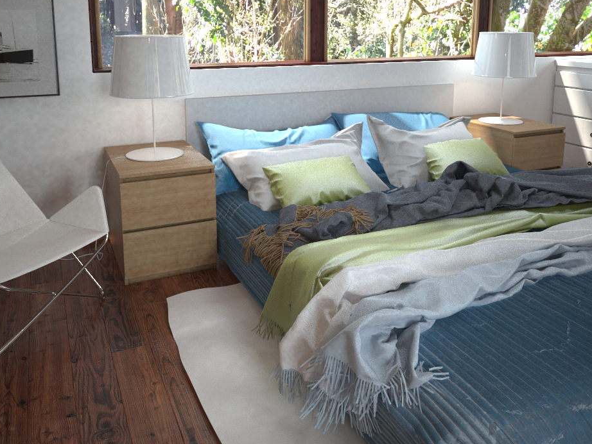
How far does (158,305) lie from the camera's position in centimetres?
245

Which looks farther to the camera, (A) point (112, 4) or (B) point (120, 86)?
(A) point (112, 4)

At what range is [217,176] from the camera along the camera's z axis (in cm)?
290

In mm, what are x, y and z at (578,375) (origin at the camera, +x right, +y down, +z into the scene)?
(705, 376, 1492)

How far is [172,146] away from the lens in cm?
295

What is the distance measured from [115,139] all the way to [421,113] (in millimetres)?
1911

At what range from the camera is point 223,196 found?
2926 mm

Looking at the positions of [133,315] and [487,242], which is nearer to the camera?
[487,242]

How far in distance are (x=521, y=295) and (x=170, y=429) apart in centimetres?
116

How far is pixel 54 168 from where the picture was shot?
2.90 m

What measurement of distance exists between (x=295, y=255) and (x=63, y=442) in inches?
34.6

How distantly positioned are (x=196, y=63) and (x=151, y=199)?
1033 millimetres

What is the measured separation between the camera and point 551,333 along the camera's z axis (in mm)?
1667

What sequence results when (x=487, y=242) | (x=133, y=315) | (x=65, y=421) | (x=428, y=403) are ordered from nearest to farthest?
(x=428, y=403) < (x=65, y=421) < (x=487, y=242) < (x=133, y=315)

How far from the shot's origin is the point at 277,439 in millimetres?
1693

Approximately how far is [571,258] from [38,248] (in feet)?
6.51

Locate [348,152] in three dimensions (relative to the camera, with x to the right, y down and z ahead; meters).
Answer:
(0.27, -0.36, 2.92)

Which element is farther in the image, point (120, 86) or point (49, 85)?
point (49, 85)

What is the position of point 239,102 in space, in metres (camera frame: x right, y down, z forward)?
(-0.32, -0.68, 3.16)

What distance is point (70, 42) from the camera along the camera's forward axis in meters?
2.72

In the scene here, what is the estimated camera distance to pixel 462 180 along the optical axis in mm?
2490

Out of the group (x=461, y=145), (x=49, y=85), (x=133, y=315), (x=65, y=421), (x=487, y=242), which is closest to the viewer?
(x=65, y=421)

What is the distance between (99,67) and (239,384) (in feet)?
6.18
